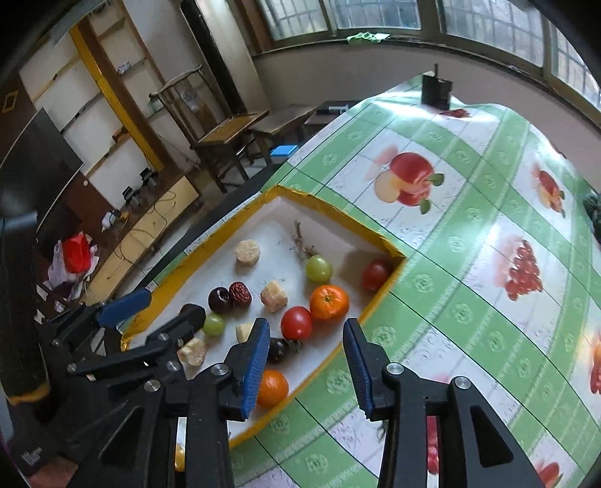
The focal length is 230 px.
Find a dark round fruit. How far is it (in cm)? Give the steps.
Position in the image: (220, 300)
Edges: (214, 288), (224, 313)
Apparent span = √((224 − 214)² + (313 − 288)²) = 27 px
Actual span ≈ 2.8 cm
Distance = focal length × actual span ÷ apparent span = 230 × 2.8 ÷ 27 = 23.9 cm
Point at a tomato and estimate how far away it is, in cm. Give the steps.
Position in the image: (295, 326)
Edges: (280, 323), (311, 323)
Apparent span = 311 − 280 = 31 px
Actual span ≈ 2.7 cm
Distance = focal length × actual span ÷ apparent span = 230 × 2.7 ÷ 31 = 20.0 cm
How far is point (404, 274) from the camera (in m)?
0.221
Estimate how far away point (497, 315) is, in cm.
16.8
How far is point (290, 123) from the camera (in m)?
1.074
